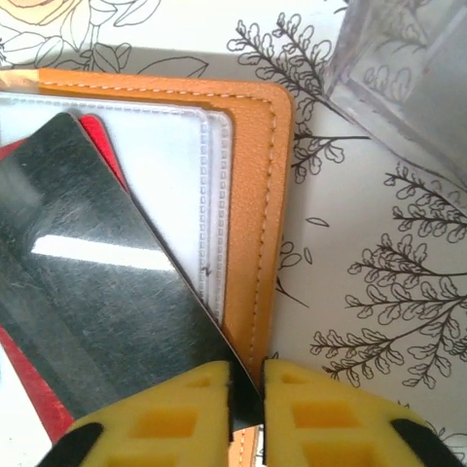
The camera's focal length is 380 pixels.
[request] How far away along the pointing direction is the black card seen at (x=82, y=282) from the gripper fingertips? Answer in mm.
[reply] Around 8mm to go.
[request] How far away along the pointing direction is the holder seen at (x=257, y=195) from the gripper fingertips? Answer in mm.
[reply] Around 6mm to go.
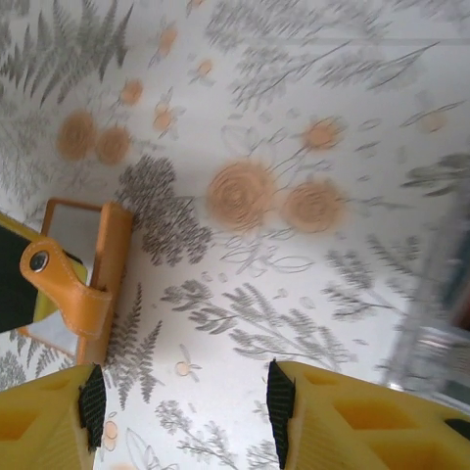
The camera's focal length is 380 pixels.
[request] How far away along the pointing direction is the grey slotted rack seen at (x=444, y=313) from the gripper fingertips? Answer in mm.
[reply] Around 29mm to go.
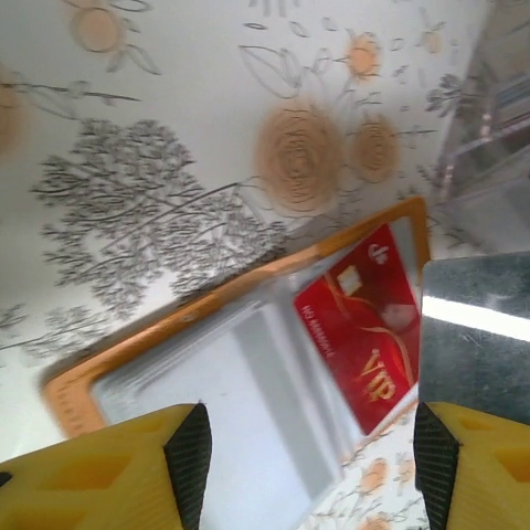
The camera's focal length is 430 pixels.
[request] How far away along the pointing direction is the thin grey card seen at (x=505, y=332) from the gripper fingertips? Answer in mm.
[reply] Around 45mm to go.
